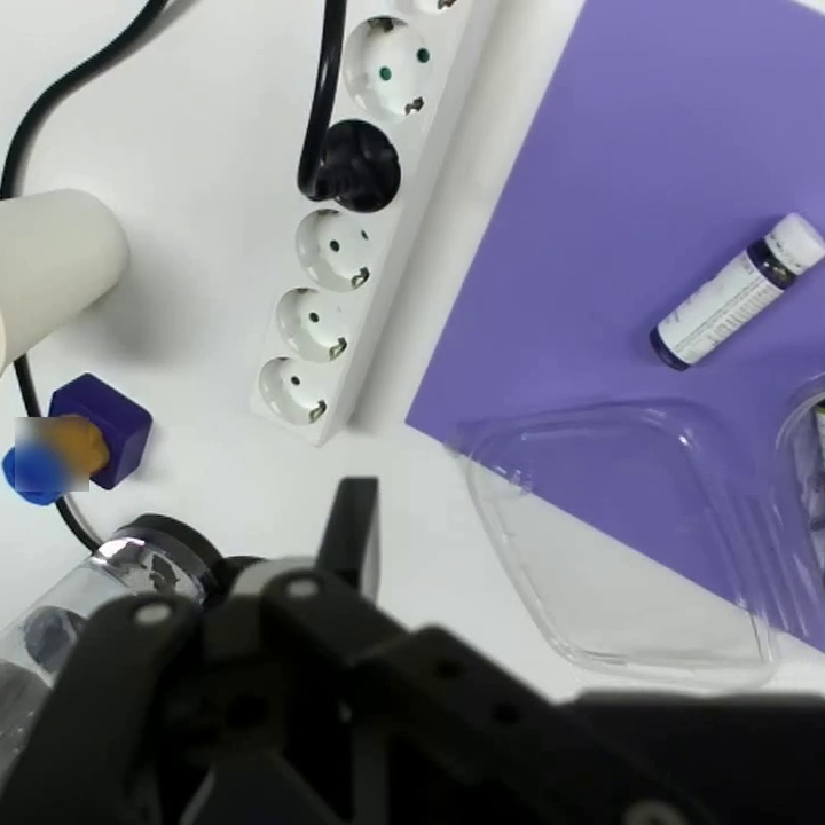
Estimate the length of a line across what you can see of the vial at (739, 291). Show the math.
Actual span ≈ 8.1 cm
Opposite edges: (660, 358), (814, 229)
Span in the image = sqrt((814 - 660)^2 + (358 - 229)^2) = 201 px
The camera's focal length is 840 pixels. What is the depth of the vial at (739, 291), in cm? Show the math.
Depth = focal length * actual span / span in the image = 840 * 8.1 / 201 = 33.9 cm
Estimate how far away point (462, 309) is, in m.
0.425
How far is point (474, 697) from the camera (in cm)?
8.7
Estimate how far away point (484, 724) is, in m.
0.084
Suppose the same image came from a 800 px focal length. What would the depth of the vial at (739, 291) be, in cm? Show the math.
Depth = focal length * actual span / span in the image = 800 * 8.1 / 201 = 32.2 cm
